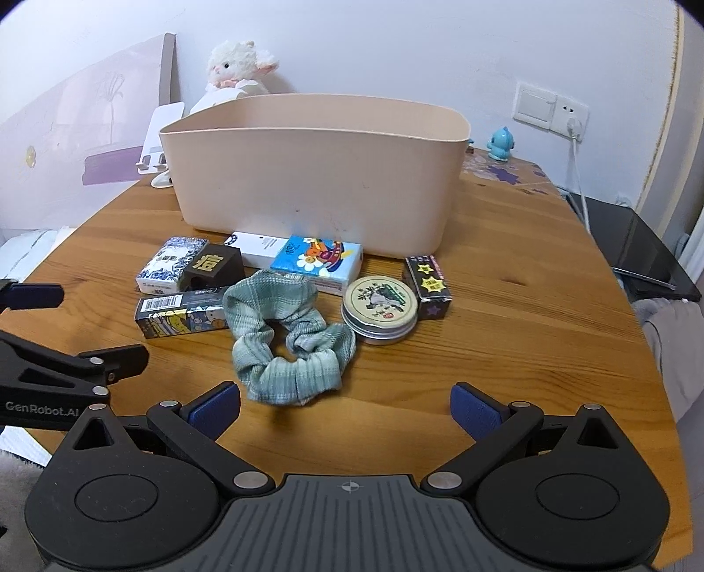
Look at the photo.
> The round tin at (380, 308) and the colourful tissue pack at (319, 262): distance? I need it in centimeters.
6.6cm
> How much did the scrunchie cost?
The photo doesn't show what the scrunchie cost, so I can't tell.
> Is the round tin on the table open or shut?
The round tin is shut, with its lid on.
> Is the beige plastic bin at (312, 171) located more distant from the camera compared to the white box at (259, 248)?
no
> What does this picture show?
A robot gripper faces a wooden table holding a large beige bin, with several small boxes, a checked scrunchie and a round tin in front of it and a white plush toy behind.
